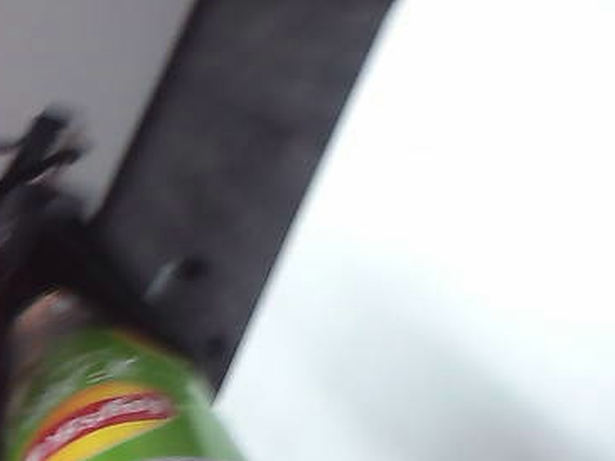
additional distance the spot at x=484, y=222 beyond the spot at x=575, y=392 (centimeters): 9.5
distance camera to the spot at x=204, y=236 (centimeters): 248.0
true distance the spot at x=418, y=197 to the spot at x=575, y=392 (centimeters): 19.8
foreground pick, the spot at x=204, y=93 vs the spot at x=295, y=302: spot at x=295, y=302
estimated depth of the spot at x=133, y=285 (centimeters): 27.4
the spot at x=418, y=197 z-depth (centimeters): 52.4
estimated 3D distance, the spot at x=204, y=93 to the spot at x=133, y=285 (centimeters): 270.9
